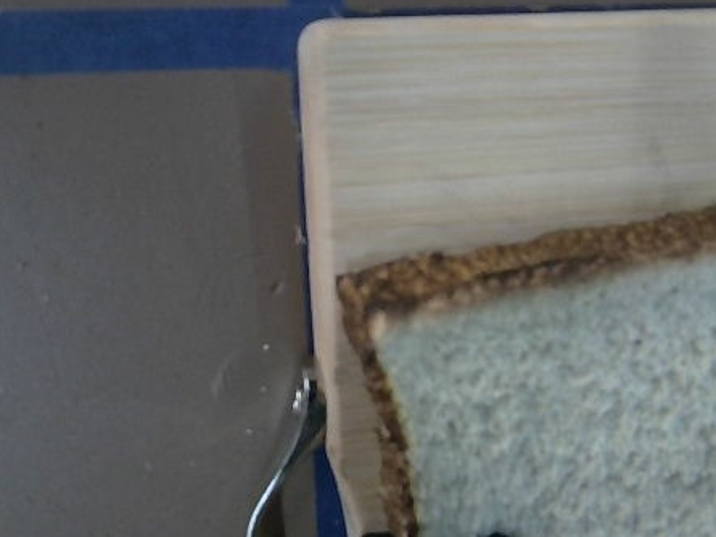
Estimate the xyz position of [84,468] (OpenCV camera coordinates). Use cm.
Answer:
(-5.6, 4.1, 15.1)

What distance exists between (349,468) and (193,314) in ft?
0.142

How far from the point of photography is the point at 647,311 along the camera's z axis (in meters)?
0.130

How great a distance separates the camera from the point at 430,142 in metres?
0.136

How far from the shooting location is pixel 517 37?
0.439 ft

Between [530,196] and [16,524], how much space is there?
0.401ft

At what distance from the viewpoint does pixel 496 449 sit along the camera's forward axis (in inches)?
5.12

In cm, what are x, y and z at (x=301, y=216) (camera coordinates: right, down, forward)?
(-1.1, -1.0, 14.6)

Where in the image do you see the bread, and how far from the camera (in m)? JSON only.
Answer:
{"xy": [633, 457], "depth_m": 0.138}

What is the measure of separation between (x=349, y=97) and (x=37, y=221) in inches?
2.37

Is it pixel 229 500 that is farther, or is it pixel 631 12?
pixel 229 500

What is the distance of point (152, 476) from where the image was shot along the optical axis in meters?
0.155

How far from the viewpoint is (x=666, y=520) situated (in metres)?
0.145

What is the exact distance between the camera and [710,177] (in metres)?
0.145

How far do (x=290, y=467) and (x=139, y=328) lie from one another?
0.143ft

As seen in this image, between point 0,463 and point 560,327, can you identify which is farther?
point 0,463

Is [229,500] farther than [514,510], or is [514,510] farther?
[229,500]

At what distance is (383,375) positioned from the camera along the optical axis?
0.122m
